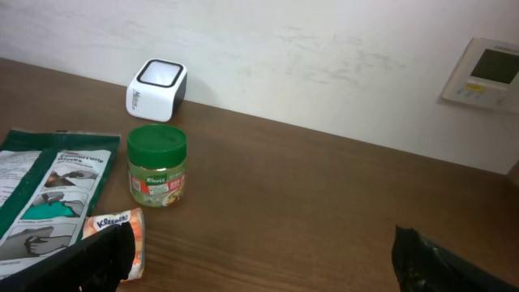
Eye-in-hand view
<question>Is the gap between the fingertips and the jar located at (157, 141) smaller than 100 mm?</question>
<answer>Nope</answer>
<question>In a straight line, how far is the teal packet from the fingertips (mm)?</question>
<answer>354</answer>
